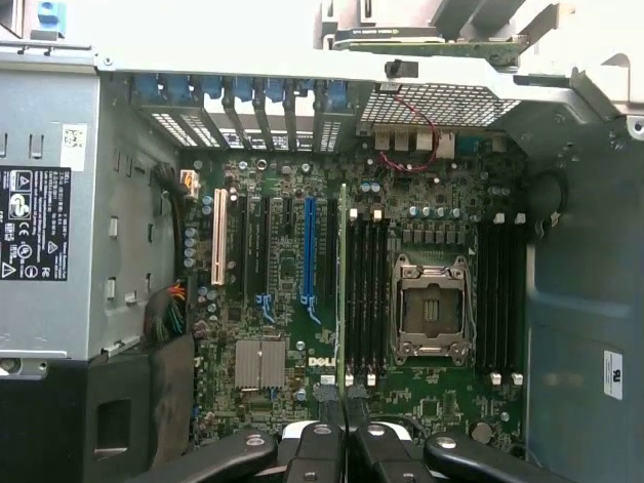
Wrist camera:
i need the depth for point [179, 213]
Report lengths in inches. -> 14.3 inches.
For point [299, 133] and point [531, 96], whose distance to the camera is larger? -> Point [299, 133].
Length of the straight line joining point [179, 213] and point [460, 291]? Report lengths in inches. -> 10.6 inches.
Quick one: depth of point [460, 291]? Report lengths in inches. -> 14.9 inches.
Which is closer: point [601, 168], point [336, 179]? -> Point [601, 168].
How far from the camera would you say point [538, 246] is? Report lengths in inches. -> 14.6 inches.
